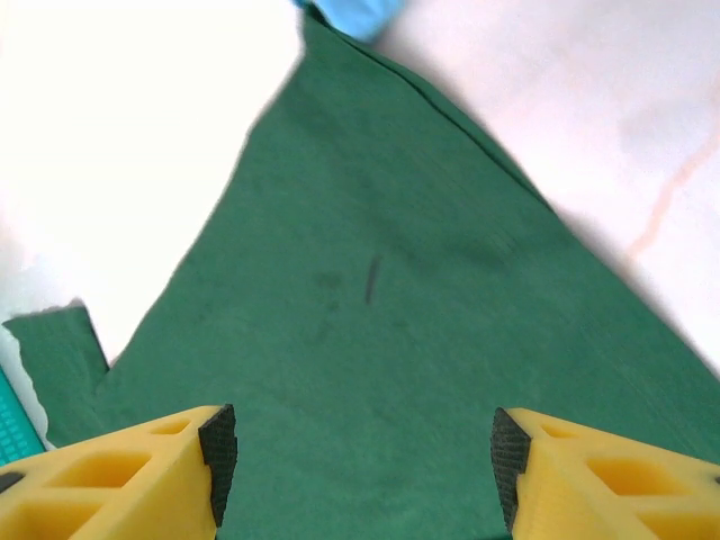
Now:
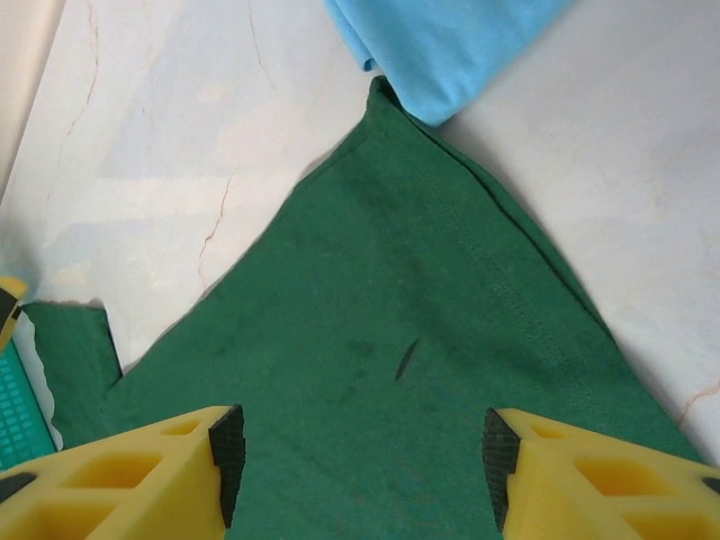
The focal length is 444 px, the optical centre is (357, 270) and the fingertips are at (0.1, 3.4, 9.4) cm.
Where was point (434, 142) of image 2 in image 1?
[370, 57]
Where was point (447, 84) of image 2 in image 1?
out of view
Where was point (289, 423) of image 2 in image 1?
[273, 375]
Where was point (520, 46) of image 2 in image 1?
out of view
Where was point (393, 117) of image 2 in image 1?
[328, 42]
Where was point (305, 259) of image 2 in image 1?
[266, 203]
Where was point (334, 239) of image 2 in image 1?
[289, 175]
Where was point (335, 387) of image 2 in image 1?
[311, 326]
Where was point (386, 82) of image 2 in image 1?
[314, 6]
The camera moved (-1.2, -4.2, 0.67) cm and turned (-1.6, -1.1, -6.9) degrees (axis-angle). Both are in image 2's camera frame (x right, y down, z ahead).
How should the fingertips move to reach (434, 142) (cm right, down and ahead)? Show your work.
In image 1: (370, 57)
Lens distortion: small
Corrected for the turn = (370, 57) rotated by (1.6, 1.1, 6.9) degrees = (405, 45)
Parallax in y = 45 − 142 = -97 px
Pixels from centre = 45 − 270 = -225 px
Depth = (focal length × move down − pixels from centre × move ahead) / parallax = (444 × (-4.2) − (-225) × 0.67) / (-97) = (-1864.8 − (-150.75)) / (-97) = -1714.05 / (-97) = 17.7 cm
Right of the camera = (x − centre x) × depth / focal length = (434 − 357) × 17.7 / 444 = 3.1 cm
Down from the camera = (y − centre y) × depth / focal length = (142 − 270) × 17.7 / 444 = -5.1 cm
From the fingertips = (right, down, depth) − fingertips = (3.1, -5.1, 17.7) − (0.1, 3.4, 9.4) = (3.0, -8.5, 8.3) cm
Between the fingers? no
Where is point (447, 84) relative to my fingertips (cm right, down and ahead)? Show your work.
In image 1: out of view, so can't triangulate
Estimated depth ≈ 16.3 cm
Right of the camera = (x − centre x) × depth / focal length = (447 − 357) × 16.3 / 444 = 3.3 cm
Down from the camera = (y − centre y) × depth / focal length = (84 − 270) × 16.3 / 444 = -6.8 cm
From the fingertips = (right, down, depth) − fingertips = (3.3, -6.8, 16.3) − (0.1, 3.4, 9.4) = (3.2, -10.2, 6.9) cm
Between the fingers? no
